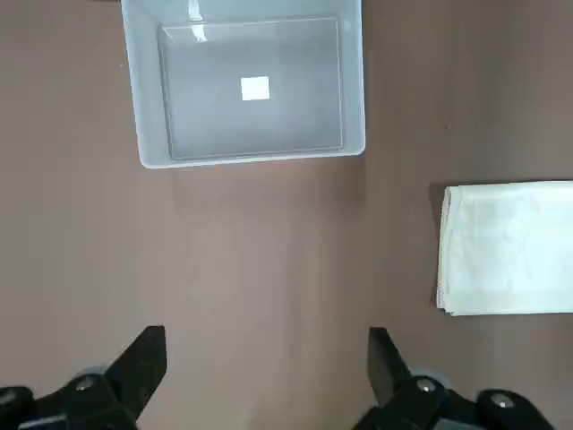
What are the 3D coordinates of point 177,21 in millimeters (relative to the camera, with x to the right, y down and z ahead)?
(-178, -320, 554)

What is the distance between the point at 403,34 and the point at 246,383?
0.674m

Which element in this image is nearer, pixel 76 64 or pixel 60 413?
pixel 60 413

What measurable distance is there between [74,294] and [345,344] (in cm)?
50.0

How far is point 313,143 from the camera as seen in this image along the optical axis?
0.593m

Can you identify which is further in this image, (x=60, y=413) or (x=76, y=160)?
(x=76, y=160)

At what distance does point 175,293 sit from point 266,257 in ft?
0.582

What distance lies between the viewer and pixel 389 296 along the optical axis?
2.071 ft

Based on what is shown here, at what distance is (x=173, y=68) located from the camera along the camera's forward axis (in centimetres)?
57.0

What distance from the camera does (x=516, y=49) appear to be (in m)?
0.572

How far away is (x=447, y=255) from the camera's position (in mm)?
616

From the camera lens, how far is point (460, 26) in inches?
22.26

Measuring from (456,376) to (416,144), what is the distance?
44.4cm

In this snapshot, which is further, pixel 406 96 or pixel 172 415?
pixel 172 415

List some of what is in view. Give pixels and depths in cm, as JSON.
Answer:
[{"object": "box", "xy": [243, 159], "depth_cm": 50.6}]

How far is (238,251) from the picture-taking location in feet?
2.016

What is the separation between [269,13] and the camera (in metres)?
0.555

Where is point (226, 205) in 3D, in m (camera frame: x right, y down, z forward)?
(-0.107, -0.025, 0.603)
